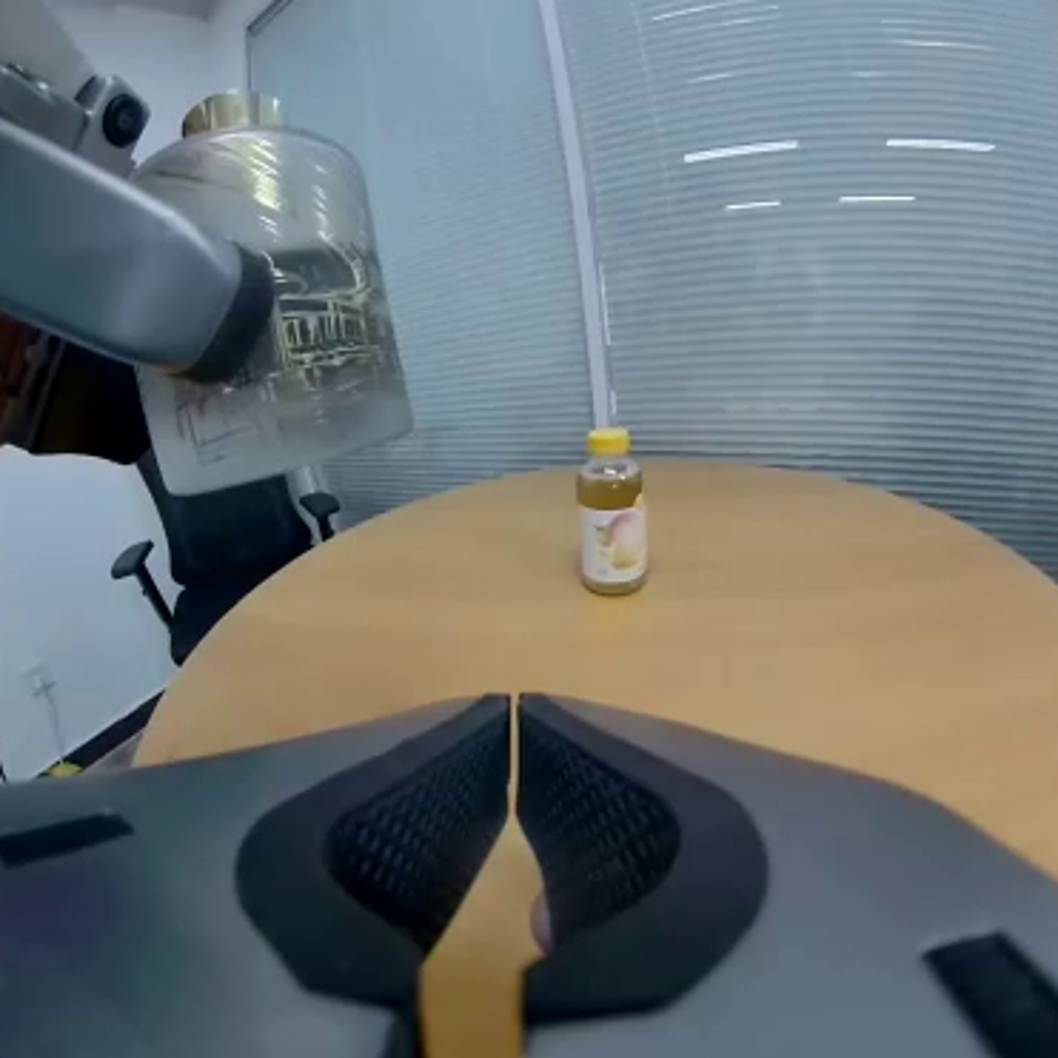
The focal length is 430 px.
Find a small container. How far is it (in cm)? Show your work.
Pixel: (608, 489)
Opposite edges: (608, 428), (615, 594)
Size in the image = sqrt((615 - 608)^2 + (594 - 428)^2) = 166 px
Real size ≈ 16.9 cm
Distance from the camera = focal length * real size / size in the image = 430 * 16.9 / 166 = 43.8 cm
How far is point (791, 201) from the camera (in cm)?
61.0
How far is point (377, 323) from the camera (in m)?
0.091
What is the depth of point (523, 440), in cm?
103.9
